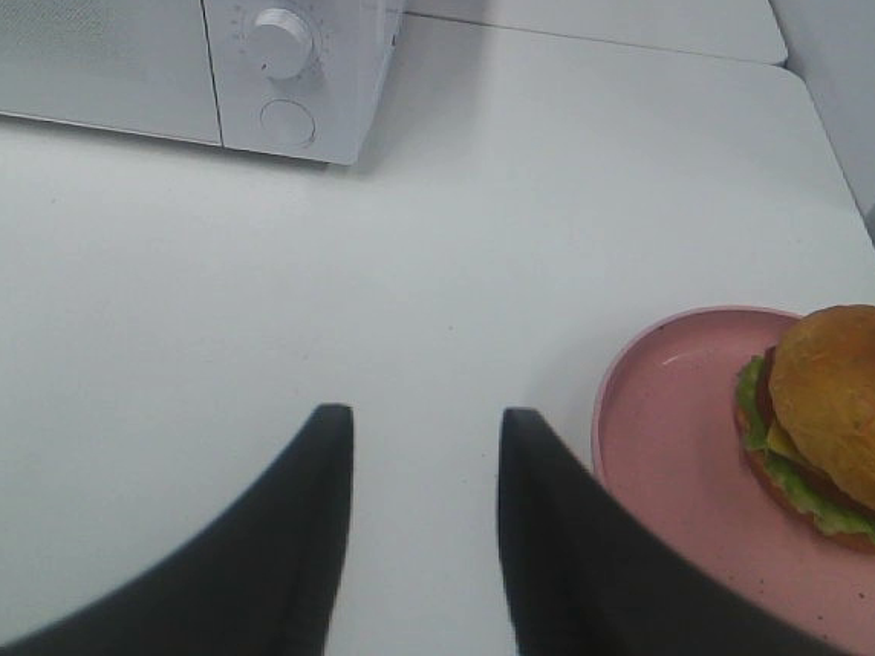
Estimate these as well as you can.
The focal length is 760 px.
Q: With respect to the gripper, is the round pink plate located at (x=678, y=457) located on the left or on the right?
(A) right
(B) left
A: (A)
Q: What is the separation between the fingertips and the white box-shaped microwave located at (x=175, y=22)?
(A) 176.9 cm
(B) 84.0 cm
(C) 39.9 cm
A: (C)
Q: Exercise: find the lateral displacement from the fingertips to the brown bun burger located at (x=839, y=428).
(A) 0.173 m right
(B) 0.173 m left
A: (A)
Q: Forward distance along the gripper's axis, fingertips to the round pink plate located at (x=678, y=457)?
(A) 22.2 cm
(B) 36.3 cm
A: (A)
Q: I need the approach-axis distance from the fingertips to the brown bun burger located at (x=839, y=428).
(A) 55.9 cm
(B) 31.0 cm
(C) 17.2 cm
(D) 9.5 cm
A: (C)
